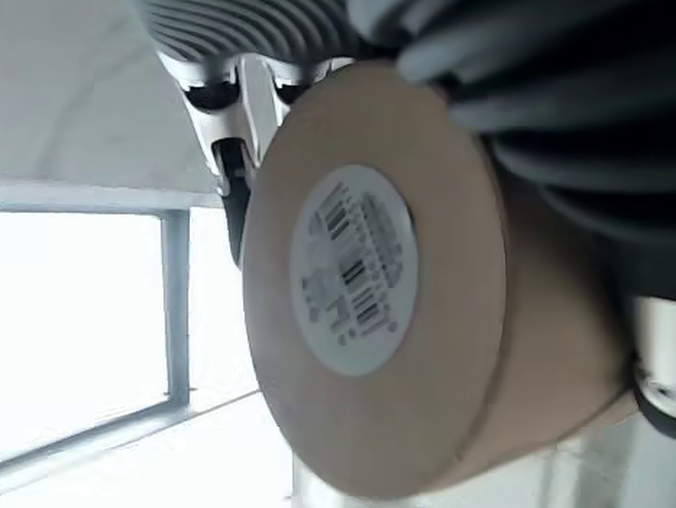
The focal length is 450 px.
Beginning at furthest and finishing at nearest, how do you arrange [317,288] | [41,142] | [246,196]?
[41,142] → [246,196] → [317,288]

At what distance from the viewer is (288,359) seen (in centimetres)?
10.1

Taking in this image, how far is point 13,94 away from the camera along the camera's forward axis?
0.96 meters

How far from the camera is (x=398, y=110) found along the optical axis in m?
0.08

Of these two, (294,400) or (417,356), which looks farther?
(294,400)

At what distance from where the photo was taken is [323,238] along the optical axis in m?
0.09

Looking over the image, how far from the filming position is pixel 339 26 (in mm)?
83

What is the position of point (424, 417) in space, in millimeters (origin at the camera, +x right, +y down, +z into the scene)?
(14, 26, 71)

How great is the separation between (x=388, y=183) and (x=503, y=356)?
3.5 centimetres

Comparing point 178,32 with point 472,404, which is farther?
point 178,32

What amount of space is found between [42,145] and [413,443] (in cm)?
113.4

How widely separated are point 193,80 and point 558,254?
10.0cm

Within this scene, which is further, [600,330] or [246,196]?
[246,196]

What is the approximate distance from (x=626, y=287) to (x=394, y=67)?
0.175 ft

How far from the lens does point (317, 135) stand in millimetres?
95

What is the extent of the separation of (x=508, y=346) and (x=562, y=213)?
21 mm

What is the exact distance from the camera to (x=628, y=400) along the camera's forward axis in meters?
0.09

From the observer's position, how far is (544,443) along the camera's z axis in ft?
0.25

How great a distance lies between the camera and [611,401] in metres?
0.08

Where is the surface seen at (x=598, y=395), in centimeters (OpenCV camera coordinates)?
(4.8, 2.6, 7.8)

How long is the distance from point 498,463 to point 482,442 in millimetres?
14

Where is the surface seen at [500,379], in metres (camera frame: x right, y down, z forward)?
(0.023, 0.018, 0.063)

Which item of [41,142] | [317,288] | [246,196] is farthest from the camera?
[41,142]
